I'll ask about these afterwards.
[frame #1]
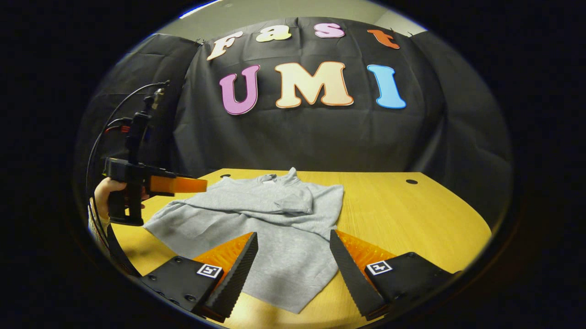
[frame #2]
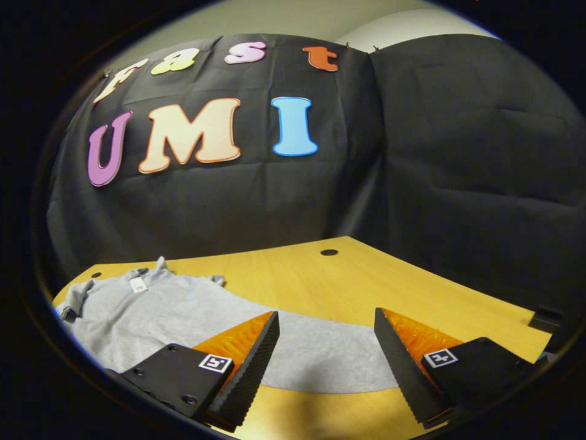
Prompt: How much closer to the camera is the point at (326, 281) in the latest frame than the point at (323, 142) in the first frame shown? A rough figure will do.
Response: 26 cm.

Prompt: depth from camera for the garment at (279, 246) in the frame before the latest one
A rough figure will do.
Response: ~21 cm.

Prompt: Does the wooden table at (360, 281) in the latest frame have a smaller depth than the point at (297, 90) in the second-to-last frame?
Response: Yes.

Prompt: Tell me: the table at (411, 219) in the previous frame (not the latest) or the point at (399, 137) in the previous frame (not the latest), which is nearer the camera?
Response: The table at (411, 219) in the previous frame (not the latest).

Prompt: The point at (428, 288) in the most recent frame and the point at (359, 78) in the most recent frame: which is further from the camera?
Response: The point at (359, 78) in the most recent frame.

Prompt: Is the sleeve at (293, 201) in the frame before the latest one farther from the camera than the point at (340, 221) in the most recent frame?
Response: No.

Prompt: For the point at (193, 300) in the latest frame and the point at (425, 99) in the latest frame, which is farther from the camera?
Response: The point at (425, 99) in the latest frame.

